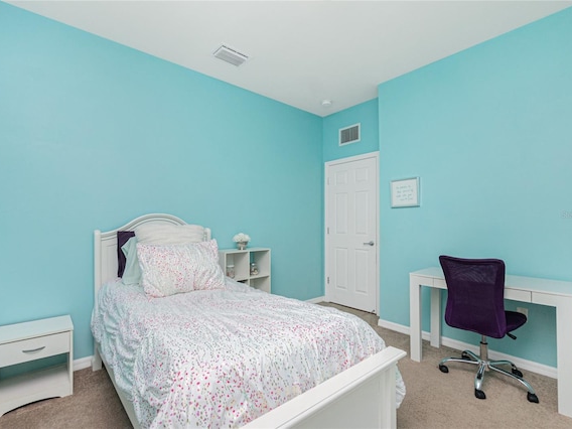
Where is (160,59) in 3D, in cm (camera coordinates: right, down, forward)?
(-123, -152, 290)

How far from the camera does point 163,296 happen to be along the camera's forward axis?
80.6 inches

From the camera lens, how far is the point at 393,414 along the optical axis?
1600mm

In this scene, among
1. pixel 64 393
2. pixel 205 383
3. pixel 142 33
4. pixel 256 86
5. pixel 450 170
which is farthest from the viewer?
pixel 256 86

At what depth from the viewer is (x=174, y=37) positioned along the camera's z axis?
259cm

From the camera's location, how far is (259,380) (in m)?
1.17

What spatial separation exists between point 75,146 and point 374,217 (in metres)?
3.31

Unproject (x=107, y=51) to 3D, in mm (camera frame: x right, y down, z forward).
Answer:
(-1574, -1431, 2578)

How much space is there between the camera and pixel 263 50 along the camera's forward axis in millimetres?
2820

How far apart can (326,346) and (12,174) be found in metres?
2.49

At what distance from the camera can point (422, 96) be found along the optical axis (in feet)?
10.5

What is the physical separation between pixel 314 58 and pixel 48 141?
245cm

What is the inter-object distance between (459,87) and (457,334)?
2.38 meters

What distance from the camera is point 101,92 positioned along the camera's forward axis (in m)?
2.53

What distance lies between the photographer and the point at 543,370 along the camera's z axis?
8.11 ft

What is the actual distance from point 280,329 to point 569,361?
191 centimetres

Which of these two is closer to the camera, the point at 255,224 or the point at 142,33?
the point at 142,33

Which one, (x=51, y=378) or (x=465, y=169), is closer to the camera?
(x=51, y=378)

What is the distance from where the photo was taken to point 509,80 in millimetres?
2649

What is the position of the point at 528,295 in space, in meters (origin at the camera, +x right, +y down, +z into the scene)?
(1.68, 0.56, 2.15)

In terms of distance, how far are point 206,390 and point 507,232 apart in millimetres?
2754

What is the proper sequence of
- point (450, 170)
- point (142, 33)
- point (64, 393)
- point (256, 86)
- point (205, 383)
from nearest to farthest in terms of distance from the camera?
point (205, 383), point (64, 393), point (142, 33), point (450, 170), point (256, 86)

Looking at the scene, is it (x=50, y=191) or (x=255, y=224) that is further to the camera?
(x=255, y=224)
